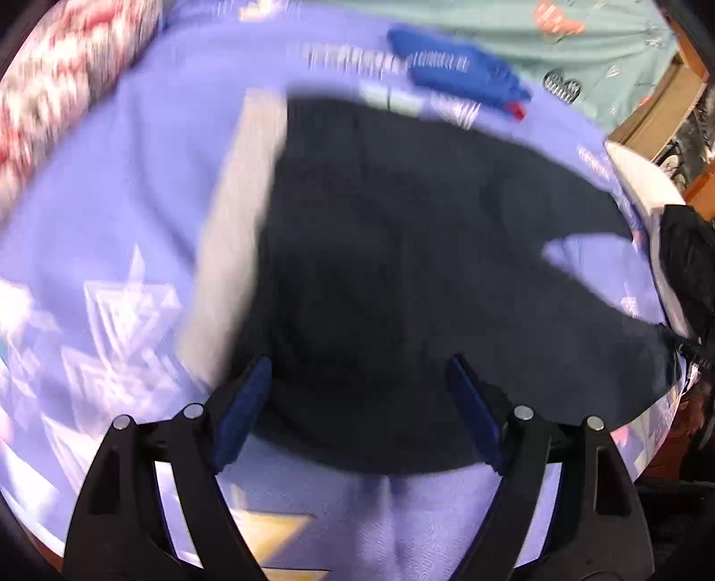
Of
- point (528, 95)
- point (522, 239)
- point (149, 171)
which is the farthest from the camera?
point (528, 95)

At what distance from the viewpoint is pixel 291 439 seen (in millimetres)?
122

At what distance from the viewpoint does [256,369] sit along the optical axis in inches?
3.87

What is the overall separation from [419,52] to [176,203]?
38.2 centimetres

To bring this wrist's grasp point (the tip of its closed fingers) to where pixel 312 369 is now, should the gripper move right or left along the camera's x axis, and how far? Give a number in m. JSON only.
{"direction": "left", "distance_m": 0.024}

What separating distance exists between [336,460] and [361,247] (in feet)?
0.410

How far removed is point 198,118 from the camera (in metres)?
0.201

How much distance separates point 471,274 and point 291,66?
0.307 meters

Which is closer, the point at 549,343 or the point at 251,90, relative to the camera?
the point at 549,343

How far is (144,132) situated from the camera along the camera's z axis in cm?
18.1

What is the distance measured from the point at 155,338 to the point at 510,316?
244 mm

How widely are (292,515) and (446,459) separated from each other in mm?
90

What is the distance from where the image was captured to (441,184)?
0.222 m

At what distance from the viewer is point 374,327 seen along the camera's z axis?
158 mm

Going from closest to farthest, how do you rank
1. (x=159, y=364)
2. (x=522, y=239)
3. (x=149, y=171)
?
(x=159, y=364), (x=149, y=171), (x=522, y=239)

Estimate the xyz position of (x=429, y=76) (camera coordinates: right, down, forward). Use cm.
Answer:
(9.4, -27.4, 27.6)

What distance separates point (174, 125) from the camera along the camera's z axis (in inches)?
7.57

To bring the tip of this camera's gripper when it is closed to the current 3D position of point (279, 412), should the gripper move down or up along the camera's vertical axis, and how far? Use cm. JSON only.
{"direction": "down", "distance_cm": 3.1}

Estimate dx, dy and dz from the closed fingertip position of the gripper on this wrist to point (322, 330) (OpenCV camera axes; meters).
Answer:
(-0.019, -0.010, 0.020)

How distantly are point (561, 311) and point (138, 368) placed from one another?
1.057 ft

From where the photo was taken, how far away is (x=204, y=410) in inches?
2.68

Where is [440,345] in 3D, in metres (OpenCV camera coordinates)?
(0.052, 0.038, 0.165)

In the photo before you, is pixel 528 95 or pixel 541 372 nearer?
pixel 541 372

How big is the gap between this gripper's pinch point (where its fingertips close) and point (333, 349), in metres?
0.022

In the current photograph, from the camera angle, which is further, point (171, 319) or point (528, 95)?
point (528, 95)

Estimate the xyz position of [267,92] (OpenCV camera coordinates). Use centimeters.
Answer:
(-9.6, -20.6, 23.0)

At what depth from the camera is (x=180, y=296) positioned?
0.476 ft
